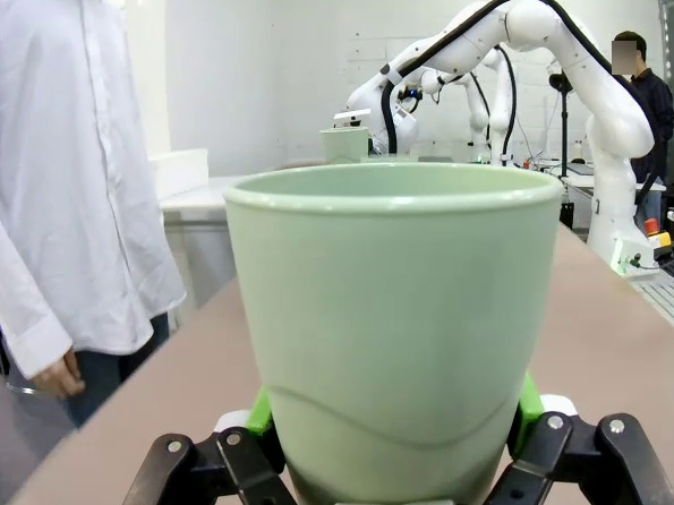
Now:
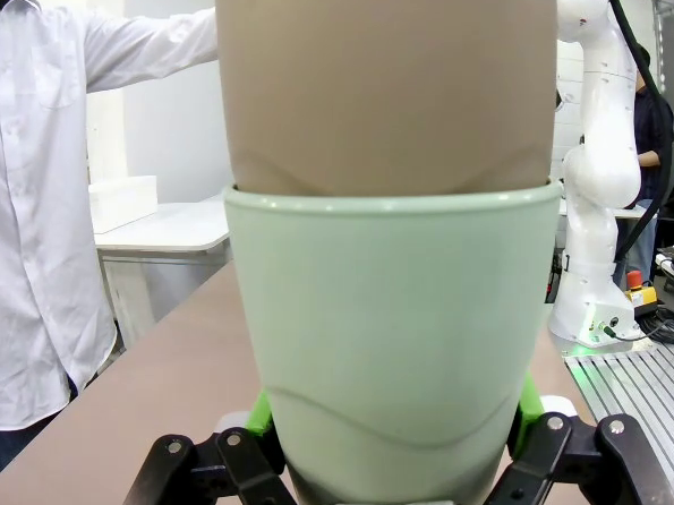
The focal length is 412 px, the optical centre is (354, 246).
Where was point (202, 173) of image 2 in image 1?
[235, 155]
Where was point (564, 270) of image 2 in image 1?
[595, 212]
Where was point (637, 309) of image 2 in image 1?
[655, 251]
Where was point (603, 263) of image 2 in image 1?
[626, 205]
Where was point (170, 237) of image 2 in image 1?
hidden
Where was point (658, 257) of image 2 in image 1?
[669, 213]
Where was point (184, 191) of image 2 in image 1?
[219, 172]
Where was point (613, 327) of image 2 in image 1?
[637, 260]
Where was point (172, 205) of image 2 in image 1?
[219, 178]
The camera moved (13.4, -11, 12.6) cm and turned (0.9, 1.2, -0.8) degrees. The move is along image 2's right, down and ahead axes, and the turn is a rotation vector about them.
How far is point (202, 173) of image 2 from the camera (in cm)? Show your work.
Same point in image 1: (235, 155)
Lens distortion: too large to triangulate
Estimated depth ≈ 248.0 cm
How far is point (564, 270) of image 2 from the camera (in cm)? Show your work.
Same point in image 1: (595, 212)
Lens distortion: too large to triangulate
Estimated depth ≈ 78.1 cm
